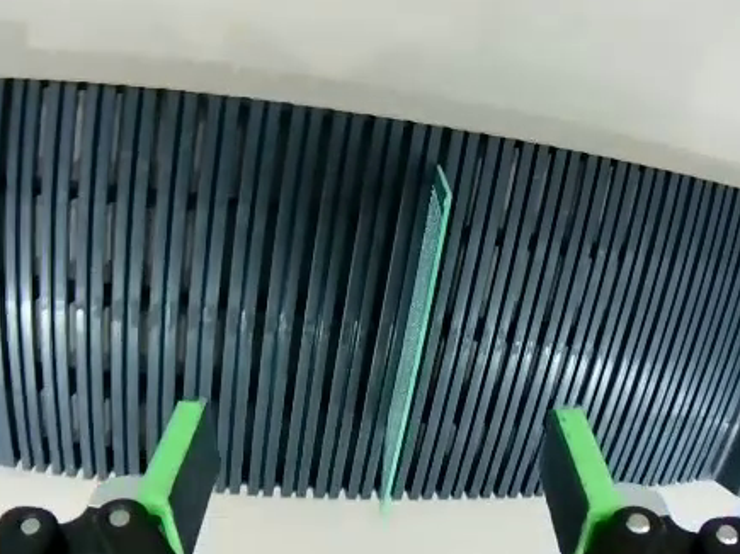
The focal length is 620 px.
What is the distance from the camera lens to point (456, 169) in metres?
0.242

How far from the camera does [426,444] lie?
0.282m

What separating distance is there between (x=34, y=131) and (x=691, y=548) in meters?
0.243

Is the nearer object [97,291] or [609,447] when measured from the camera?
[97,291]

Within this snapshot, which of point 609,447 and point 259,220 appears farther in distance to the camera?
point 609,447

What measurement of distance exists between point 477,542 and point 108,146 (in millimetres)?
289

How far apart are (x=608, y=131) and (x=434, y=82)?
8.9cm

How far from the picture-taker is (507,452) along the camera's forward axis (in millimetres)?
295

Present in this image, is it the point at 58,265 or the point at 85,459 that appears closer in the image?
the point at 58,265

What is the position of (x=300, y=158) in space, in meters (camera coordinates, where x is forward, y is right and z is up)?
(0.231, -0.027, 0.046)

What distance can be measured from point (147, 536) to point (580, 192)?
0.730 ft

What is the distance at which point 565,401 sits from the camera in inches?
11.31

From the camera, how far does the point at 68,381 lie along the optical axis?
0.789 ft

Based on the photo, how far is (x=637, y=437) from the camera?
1.010 ft

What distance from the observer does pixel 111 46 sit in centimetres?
21.9

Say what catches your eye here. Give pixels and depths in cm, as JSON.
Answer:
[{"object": "board", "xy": [412, 333], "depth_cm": 25.2}]

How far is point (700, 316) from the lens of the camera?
0.946 feet

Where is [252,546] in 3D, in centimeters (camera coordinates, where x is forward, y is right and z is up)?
(30.6, -6.4, -14.8)
